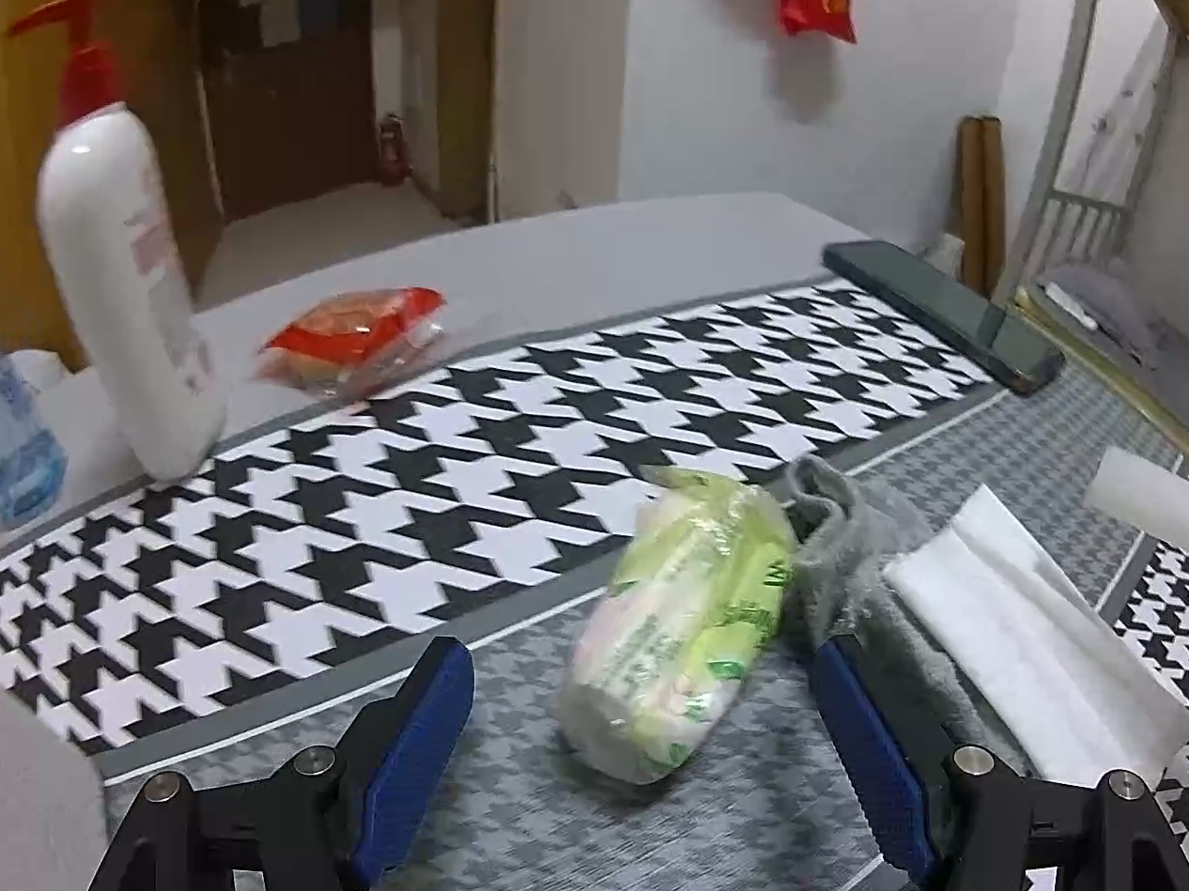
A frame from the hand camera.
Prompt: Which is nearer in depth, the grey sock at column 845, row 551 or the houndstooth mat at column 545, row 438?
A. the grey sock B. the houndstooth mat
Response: A

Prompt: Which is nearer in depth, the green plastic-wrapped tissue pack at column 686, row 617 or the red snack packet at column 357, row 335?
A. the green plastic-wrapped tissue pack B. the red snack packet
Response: A

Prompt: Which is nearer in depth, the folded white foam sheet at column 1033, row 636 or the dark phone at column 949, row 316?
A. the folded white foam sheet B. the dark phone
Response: A

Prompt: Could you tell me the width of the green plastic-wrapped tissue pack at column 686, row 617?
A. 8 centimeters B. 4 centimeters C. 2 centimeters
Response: B

